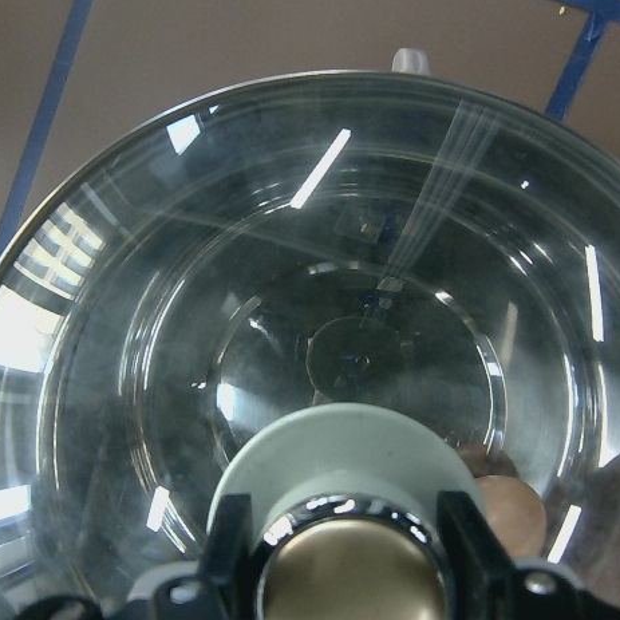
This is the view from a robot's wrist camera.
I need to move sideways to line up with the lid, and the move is 0.03 metres to the right.
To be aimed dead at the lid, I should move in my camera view up.
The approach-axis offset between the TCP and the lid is 0.10 metres.
